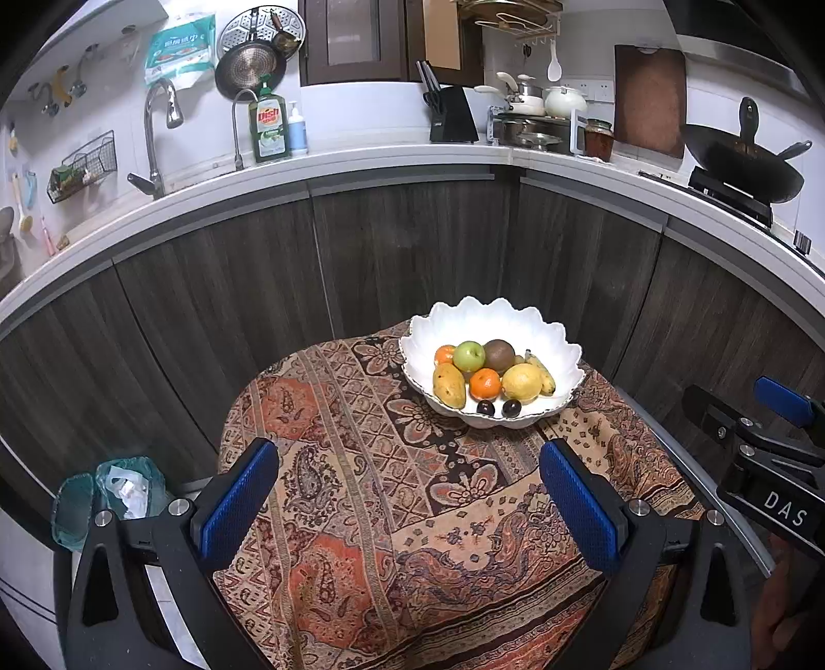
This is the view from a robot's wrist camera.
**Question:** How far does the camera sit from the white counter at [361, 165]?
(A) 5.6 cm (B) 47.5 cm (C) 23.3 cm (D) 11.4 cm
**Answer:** (B) 47.5 cm

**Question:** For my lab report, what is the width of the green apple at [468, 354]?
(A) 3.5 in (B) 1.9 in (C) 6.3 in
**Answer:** (B) 1.9 in

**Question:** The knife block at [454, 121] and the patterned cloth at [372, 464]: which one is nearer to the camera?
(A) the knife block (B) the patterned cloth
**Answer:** (B) the patterned cloth

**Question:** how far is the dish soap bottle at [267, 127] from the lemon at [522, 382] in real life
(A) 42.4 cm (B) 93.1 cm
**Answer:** (B) 93.1 cm

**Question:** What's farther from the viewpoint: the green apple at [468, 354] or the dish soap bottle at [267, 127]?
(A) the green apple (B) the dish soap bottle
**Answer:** (B) the dish soap bottle

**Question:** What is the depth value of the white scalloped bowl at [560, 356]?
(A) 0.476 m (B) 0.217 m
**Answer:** (A) 0.476 m

